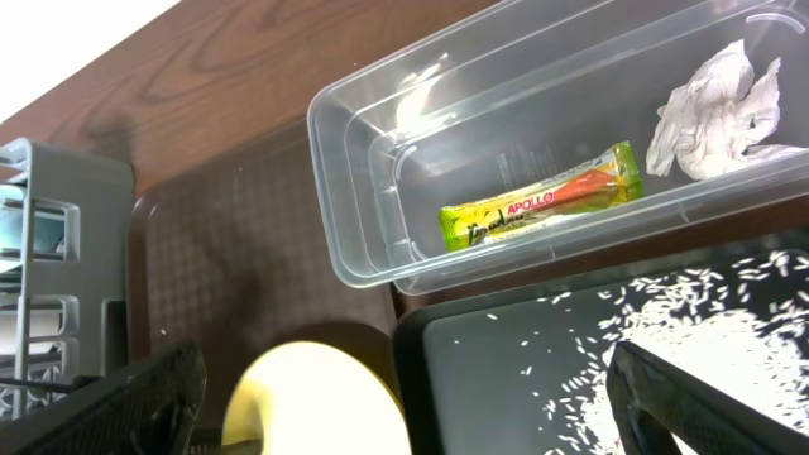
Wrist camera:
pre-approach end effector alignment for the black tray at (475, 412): Right: 53mm, then down: 171mm
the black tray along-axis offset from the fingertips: 139mm
